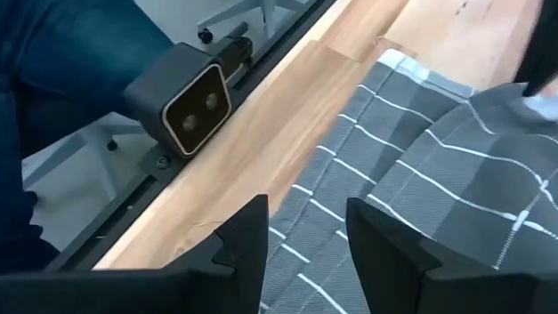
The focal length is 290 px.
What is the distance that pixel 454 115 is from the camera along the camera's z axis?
187 mm

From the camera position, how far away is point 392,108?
0.655 feet

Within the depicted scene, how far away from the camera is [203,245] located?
0.218 feet

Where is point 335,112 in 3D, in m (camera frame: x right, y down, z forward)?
(0.039, -0.031, 0.198)

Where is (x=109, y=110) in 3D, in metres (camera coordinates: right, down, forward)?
(-0.362, -0.098, 0.610)

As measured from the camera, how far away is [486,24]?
0.240 meters

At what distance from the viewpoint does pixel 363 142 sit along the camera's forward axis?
0.187 m

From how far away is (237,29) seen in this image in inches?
6.93

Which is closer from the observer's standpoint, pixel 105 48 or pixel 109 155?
pixel 105 48

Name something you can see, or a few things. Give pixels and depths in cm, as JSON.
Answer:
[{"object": "towel", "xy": [458, 185], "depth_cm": 16.6}]

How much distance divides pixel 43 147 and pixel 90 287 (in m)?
0.743

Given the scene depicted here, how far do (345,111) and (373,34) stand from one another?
82 mm

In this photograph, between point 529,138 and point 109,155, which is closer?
point 529,138

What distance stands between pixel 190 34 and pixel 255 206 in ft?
4.804

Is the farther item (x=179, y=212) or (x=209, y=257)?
(x=179, y=212)

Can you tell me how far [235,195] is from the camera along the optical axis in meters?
0.170

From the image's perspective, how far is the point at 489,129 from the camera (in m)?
0.177

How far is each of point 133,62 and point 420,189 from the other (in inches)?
20.61
